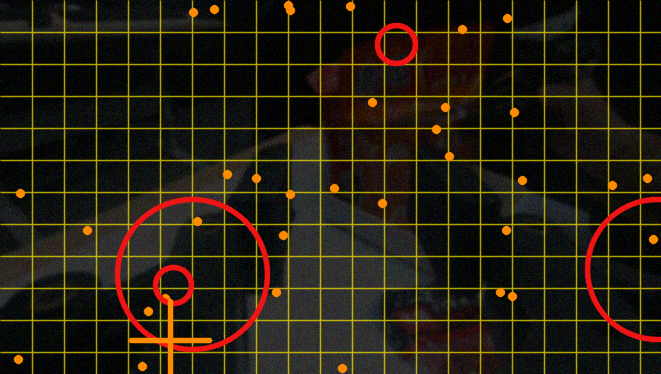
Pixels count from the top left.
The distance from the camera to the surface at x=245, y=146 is 208.9 cm.
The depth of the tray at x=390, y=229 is 39.7 cm.
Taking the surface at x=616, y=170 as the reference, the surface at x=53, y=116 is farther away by 105.6 cm.
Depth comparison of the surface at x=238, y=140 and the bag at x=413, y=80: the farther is the surface at x=238, y=140.
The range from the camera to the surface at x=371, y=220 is 40.9 cm.
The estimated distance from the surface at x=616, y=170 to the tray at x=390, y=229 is 27.3 cm.
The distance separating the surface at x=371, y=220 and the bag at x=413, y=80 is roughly 16.8 cm.
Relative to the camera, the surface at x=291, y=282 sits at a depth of 37.6 cm.
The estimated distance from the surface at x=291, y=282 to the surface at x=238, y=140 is 188.3 cm.
